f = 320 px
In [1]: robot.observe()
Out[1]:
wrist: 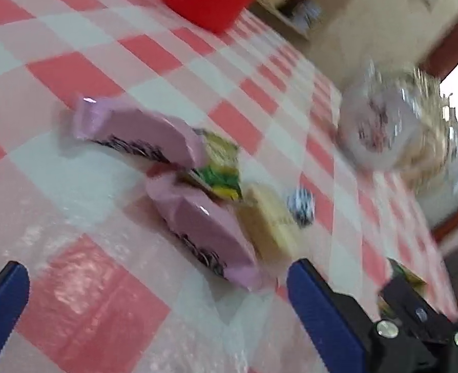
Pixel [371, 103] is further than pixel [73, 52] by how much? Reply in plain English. It's 24.8 centimetres farther away.
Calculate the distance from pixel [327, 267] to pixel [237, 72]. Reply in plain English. Just about 26.7 centimetres.
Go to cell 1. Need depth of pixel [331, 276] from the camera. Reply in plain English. I'd say 25.8 centimetres.
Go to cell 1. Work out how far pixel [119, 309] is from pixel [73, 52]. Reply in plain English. Roughly 19.4 centimetres.
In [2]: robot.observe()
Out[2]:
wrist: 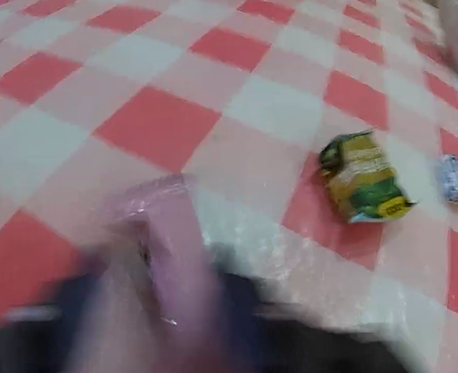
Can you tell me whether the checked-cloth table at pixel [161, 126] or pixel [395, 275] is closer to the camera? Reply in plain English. Pixel [395, 275] is closer to the camera.
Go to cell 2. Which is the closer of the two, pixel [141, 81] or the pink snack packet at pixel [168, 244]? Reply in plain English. the pink snack packet at pixel [168, 244]
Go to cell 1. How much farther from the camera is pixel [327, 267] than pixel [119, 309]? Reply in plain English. by 13.6 centimetres
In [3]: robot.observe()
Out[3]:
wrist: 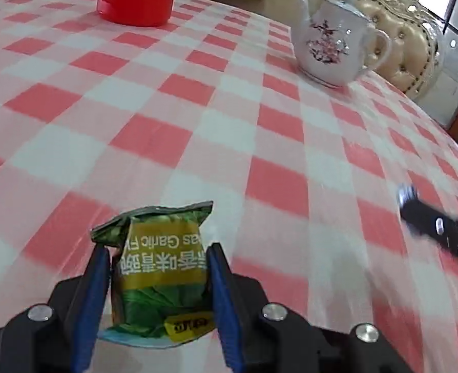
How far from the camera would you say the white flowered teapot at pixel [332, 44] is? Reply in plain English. Estimated at 45.2 centimetres.
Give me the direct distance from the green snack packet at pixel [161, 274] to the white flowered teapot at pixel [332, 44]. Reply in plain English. Around 47.3 centimetres, point to point.
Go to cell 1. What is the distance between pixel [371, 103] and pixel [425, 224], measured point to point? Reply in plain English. About 44.1 centimetres apart.
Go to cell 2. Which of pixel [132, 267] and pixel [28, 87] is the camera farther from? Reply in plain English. pixel [28, 87]
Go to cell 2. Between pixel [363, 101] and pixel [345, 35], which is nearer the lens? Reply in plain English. Pixel [363, 101], it seems.
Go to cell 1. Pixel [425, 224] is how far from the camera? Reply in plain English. It's about 70.4 centimetres away.
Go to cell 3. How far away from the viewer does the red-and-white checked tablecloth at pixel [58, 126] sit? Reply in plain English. Approximately 22.6 centimetres.
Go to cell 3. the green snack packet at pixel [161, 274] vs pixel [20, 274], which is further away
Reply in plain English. It would be pixel [20, 274].
